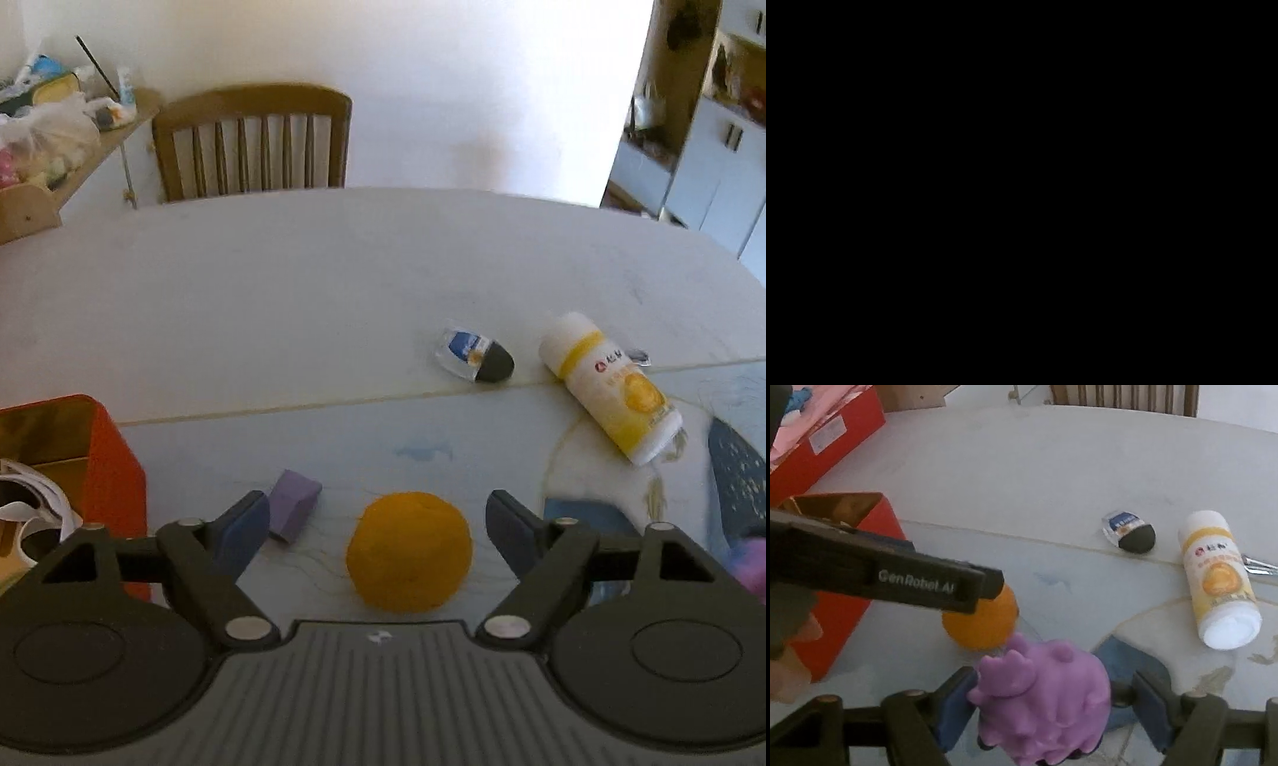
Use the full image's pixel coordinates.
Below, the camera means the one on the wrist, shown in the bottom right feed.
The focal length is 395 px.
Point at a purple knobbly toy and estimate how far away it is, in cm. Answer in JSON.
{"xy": [1043, 707], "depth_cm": 11.1}
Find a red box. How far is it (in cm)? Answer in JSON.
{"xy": [821, 444], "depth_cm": 53.3}
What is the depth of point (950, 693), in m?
0.103
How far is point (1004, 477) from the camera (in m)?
0.448
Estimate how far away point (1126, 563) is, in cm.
33.0
